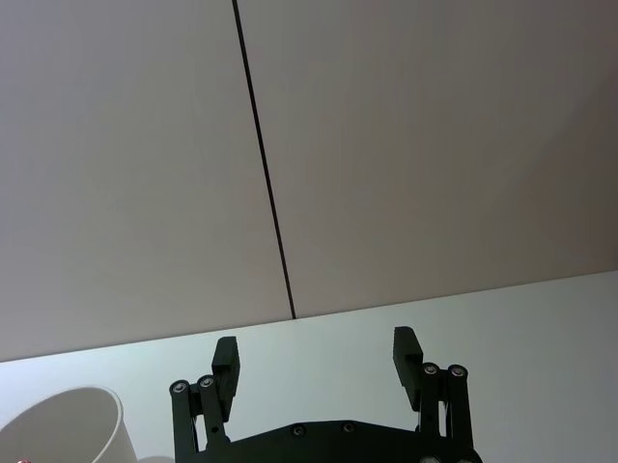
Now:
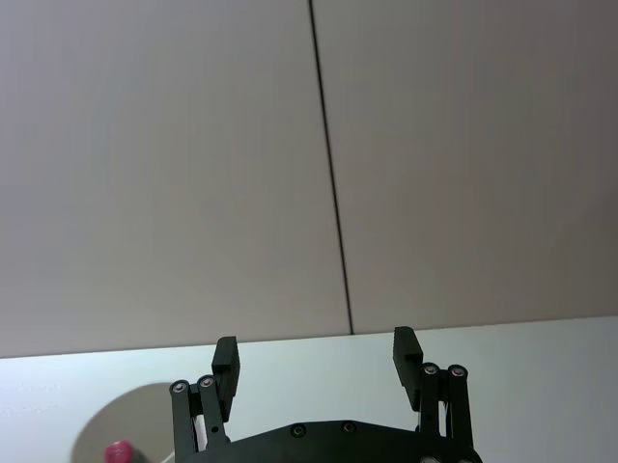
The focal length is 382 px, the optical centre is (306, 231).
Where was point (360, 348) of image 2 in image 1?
[302, 332]
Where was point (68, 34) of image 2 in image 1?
out of view
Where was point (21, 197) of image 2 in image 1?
out of view
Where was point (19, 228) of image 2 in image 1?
out of view
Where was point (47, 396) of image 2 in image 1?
out of view
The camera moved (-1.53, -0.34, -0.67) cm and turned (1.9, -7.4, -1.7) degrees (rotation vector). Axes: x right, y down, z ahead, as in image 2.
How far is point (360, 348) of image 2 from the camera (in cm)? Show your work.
Match in image 1: (302, 332)
Lens distortion: small
Without the rotation = (302, 332) rotated by (-1.9, 7.4, 1.7) degrees = (348, 347)
Shift in x = 348 - 360 = -12 px
Pixels from centre = 348 - 306 = 42 px
Depth = (focal length · move right - pixels from centre · move ahead) / shift = (382 · (-1.53) - 42 · (-0.67)) / (-12) = (-584.46 - (-28.14)) / (-12) = -556.32 / (-12) = 46.4 cm
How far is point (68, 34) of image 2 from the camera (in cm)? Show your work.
Match in image 1: out of view, so can't triangulate
Estimated depth ≈ 36.5 cm
